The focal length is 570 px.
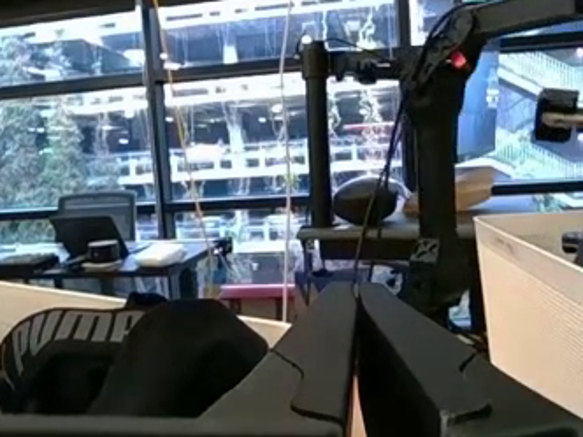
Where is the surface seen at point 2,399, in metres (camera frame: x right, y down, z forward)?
(-0.157, 0.098, 0.306)

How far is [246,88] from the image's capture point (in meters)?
3.330

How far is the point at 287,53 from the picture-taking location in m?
3.271

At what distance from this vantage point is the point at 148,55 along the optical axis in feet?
10.949

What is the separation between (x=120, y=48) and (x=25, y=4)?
0.638 m

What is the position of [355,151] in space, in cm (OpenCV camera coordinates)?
(37.1, -39.0, 332.2)

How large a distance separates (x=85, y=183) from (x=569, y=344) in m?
3.424

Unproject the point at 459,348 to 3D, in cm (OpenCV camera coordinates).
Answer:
(2.2, 1.7, 7.6)

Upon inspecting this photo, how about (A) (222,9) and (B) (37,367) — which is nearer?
(B) (37,367)

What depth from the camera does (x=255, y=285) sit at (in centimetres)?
345.9

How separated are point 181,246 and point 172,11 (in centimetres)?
153.1

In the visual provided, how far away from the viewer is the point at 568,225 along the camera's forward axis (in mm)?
625

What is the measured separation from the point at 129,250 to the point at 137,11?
5.073 feet

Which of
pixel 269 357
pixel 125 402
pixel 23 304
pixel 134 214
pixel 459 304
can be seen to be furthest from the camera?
pixel 134 214

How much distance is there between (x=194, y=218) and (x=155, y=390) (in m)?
3.301

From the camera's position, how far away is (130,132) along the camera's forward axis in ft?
11.231

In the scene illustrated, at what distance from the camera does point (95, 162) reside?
346.2 cm

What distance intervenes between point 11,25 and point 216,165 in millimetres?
1516

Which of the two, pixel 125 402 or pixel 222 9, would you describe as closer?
pixel 125 402

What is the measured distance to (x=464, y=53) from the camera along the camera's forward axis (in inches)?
27.55

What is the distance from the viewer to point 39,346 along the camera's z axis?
0.886 feet

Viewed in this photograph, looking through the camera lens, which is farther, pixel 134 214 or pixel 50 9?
pixel 50 9

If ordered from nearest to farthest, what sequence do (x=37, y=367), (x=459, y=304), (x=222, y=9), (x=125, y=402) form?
(x=125, y=402)
(x=37, y=367)
(x=459, y=304)
(x=222, y=9)
